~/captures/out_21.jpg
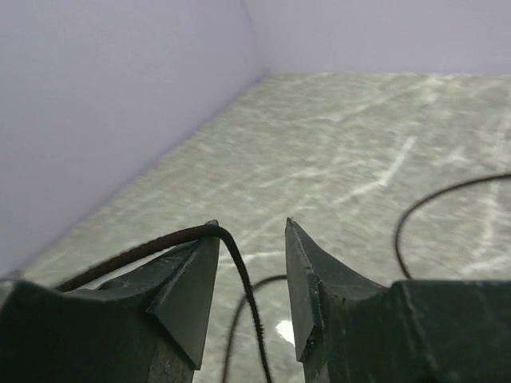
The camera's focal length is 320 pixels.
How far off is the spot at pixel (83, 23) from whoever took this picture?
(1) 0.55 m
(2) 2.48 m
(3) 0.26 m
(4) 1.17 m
(1)
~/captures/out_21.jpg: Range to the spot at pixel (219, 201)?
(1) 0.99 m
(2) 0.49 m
(2)
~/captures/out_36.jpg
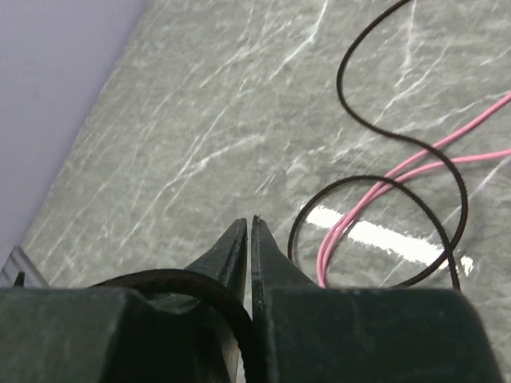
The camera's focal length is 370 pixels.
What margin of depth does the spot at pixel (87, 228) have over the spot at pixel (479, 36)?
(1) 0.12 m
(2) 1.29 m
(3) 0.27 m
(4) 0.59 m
(3)
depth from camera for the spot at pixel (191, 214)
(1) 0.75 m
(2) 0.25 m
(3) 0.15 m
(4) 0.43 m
(4)
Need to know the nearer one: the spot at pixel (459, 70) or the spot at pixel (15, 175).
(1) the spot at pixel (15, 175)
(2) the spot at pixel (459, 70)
(2)
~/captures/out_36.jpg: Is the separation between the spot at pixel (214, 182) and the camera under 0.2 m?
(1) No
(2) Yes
(1)
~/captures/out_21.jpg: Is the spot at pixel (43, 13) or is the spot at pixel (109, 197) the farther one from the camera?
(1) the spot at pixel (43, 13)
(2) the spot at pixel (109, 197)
(2)
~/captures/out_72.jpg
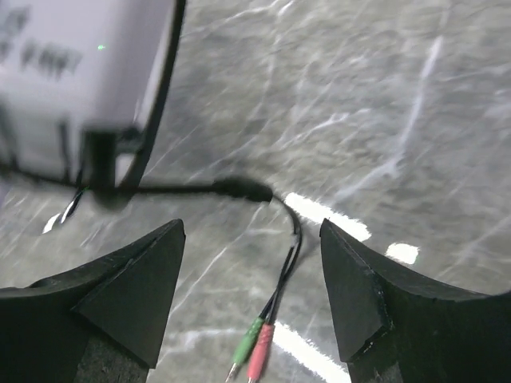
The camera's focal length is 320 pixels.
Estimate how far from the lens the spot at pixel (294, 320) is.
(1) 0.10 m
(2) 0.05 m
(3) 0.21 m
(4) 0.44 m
(3)
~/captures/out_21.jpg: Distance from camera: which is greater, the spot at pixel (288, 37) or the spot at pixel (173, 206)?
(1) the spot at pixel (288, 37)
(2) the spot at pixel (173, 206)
(1)
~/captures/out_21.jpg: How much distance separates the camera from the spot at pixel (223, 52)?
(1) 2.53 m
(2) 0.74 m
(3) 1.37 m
(2)
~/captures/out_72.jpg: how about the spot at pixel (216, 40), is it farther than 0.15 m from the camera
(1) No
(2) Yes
(2)
